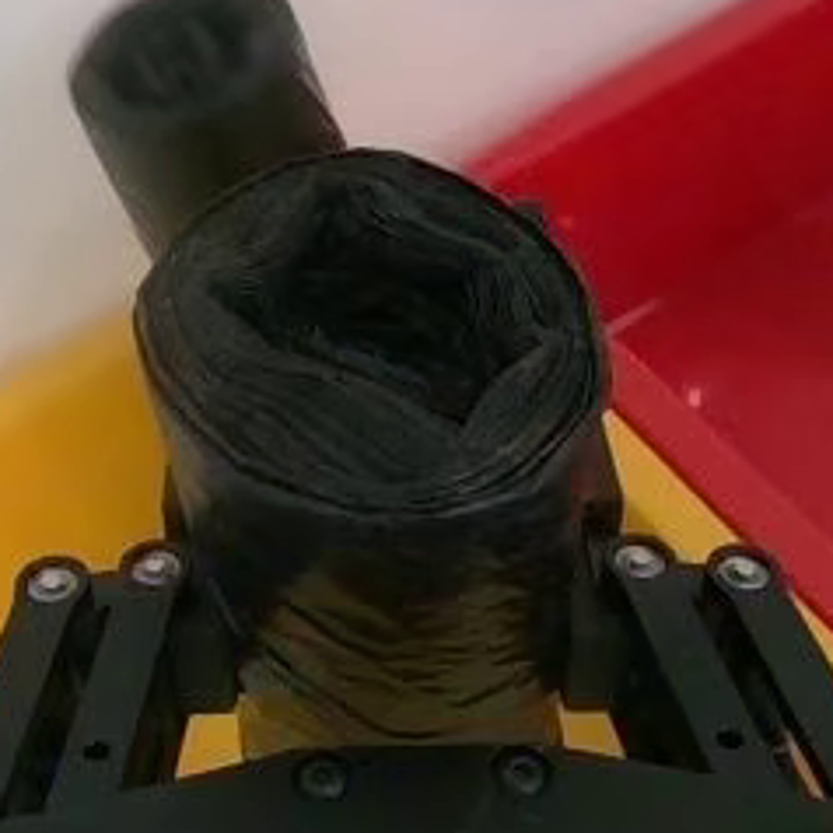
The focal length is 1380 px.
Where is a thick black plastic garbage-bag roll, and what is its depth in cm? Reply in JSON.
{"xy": [365, 491], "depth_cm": 12.8}
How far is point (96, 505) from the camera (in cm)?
37.2
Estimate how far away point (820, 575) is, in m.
0.242
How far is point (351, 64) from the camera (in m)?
0.350
